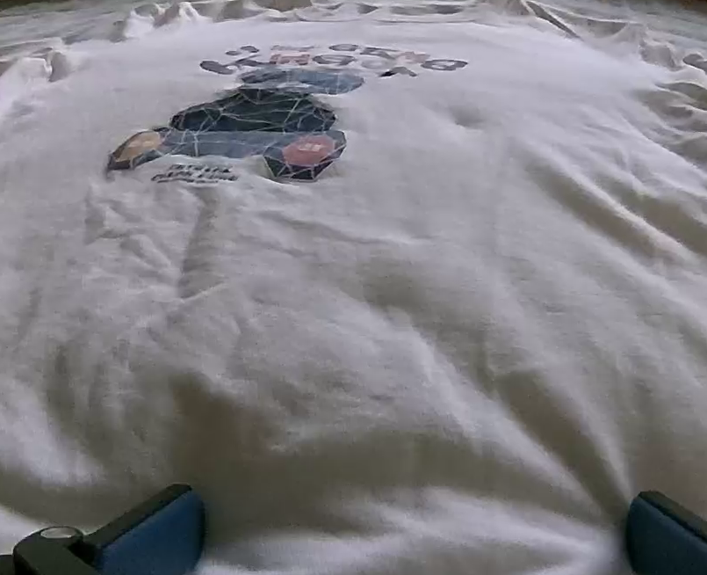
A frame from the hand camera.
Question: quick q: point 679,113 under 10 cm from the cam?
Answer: No.

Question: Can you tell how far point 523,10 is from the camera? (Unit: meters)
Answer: 0.435 m.

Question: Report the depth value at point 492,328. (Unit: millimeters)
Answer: 172 mm.

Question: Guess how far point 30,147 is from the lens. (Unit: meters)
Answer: 0.287 m.

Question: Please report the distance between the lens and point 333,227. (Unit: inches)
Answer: 8.2 in.

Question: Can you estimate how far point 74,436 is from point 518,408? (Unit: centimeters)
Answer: 10.8 cm.

